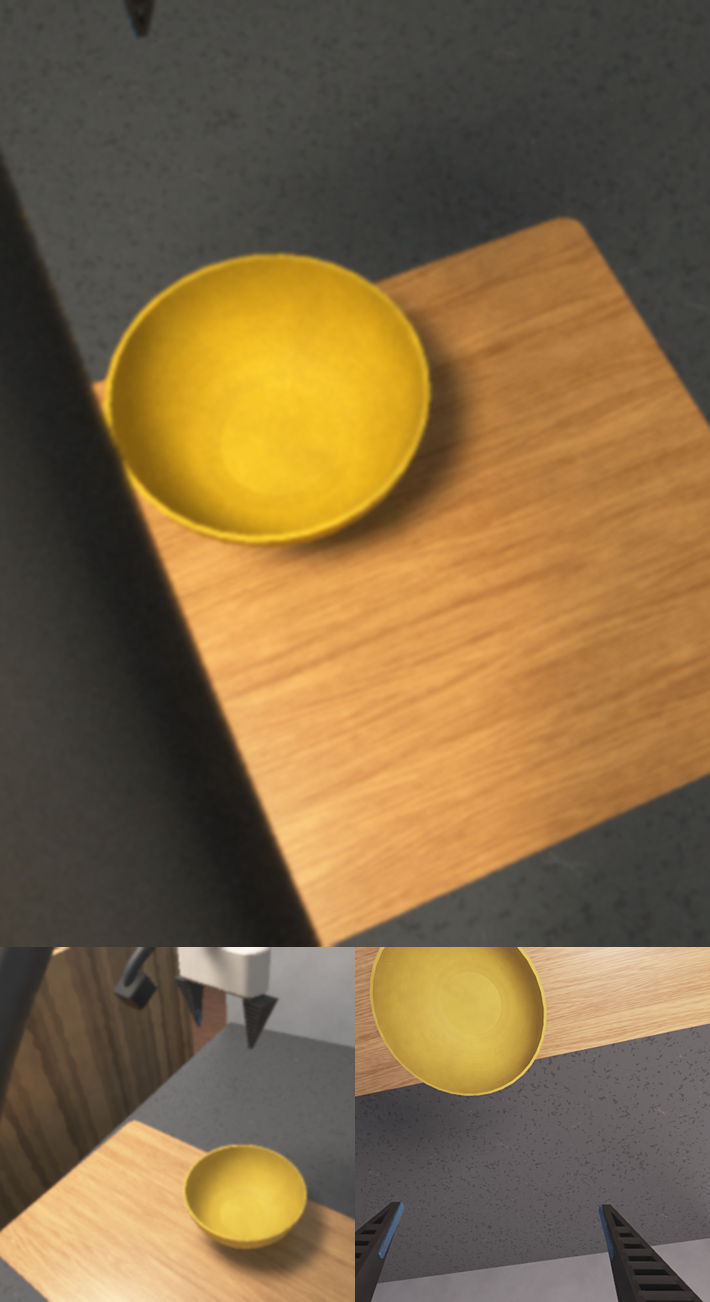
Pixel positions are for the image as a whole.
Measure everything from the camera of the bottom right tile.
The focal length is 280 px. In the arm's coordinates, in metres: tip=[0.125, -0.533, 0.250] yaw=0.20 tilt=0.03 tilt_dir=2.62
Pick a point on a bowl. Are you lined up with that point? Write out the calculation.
Bowl: at (459, 1014)
Spot straight below the gripper: (522, 1033)
Offset right in the image ≈ -0.085 m
Offset up in the image ≈ 0.016 m
Image right, in the arm's axes = (cos(yaw), sin(yaw)) = (cos(0.20), sin(0.20)) = (0.980, 0.199)
Image up, in the arm's axes = (-sin(yaw), cos(yaw)) = (-0.199, 0.980)
Move = offset right · image right + offset up · image up = -0.085 · (0.980, 0.199) + 0.016 · (-0.199, 0.980) = (-0.086, -0.001) m
New position = tip + move = (0.125, -0.533) + (-0.086, -0.001) = (0.039, -0.534) m
Distance to move = √((-0.086)² + (-0.001)²) = 0.086 m
Lined up (within 0.02 m)? 0.086 ≥ 0.02, so no
